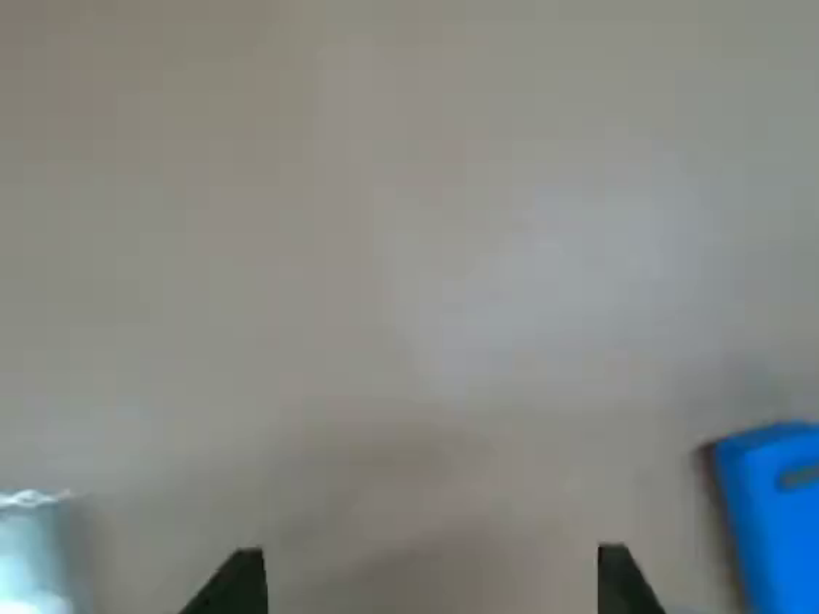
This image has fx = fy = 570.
<question>The blue eraser at [780, 472] sideways from the fingers: how far? Answer in mm. Reply in plain English.</question>
<answer>161 millimeters to the right, more or less.</answer>
<question>After going 200 millimeters forward, am I still short of the blue eraser at [780, 472]? Write 1 for yes and 0 for no.</question>
<answer>0</answer>
